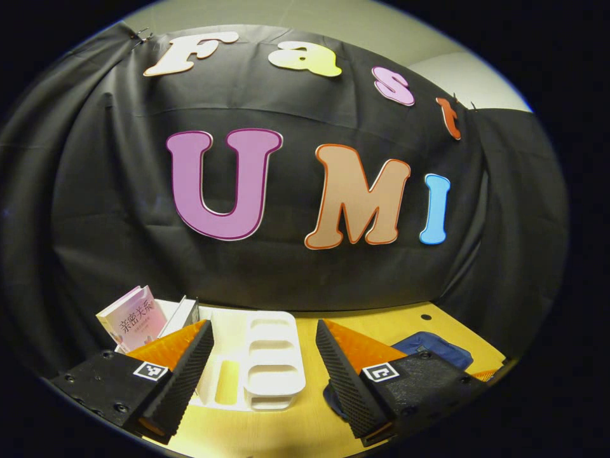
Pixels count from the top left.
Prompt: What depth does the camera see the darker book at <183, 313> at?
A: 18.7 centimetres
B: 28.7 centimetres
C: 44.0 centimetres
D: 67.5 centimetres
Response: B

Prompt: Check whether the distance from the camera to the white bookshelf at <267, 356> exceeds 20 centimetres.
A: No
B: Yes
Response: B

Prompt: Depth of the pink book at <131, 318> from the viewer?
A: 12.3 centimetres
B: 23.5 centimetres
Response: B

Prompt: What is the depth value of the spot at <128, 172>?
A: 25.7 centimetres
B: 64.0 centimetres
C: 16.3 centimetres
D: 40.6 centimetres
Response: D

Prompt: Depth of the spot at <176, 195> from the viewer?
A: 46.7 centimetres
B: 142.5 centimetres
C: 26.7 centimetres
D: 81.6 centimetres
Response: A

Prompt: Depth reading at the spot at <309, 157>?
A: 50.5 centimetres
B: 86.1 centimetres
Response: A

